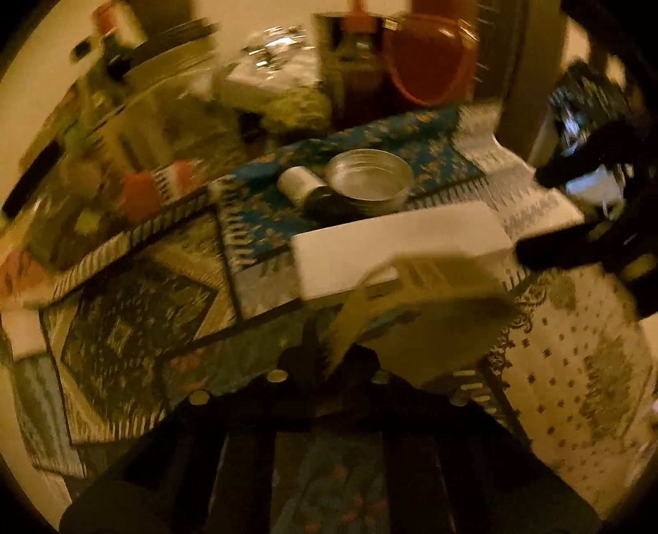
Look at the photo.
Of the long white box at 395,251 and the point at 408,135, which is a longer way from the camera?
The point at 408,135, it's more distant.
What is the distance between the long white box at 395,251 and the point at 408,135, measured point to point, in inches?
approx 5.3 inches
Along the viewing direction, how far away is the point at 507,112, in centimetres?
The camera is 100.8 centimetres from the point at 507,112.
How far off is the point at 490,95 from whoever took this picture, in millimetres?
Somewhere near 1022 millimetres.
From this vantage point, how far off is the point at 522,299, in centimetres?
13.6 centimetres.
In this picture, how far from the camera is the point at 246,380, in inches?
It's roughly 5.0 inches from the lens.
